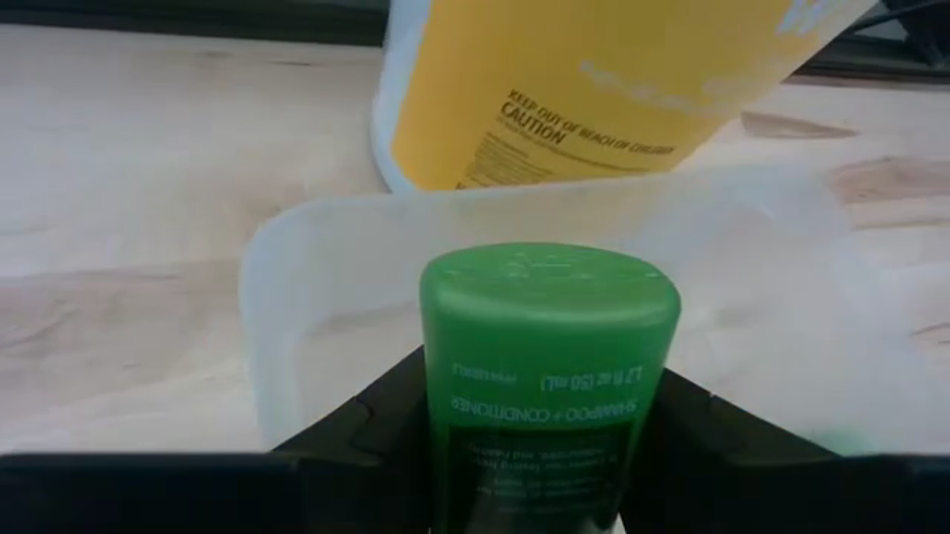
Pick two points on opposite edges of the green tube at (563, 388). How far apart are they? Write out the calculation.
Real span ≈ 3.2 cm
Opposite edges: (428, 388), (655, 388)
Apparent span = 655 − 428 = 227 px
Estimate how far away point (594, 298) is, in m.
0.063
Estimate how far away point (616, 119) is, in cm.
11.2
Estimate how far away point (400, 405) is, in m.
0.071
